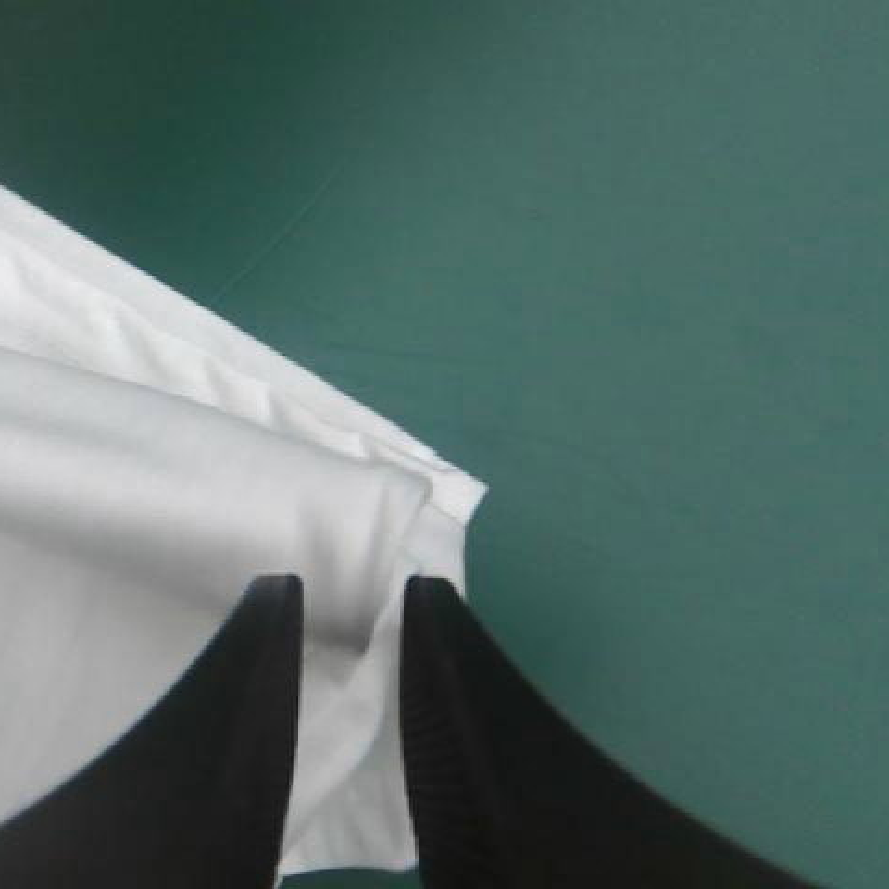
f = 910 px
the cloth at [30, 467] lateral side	Left
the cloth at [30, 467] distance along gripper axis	89 mm
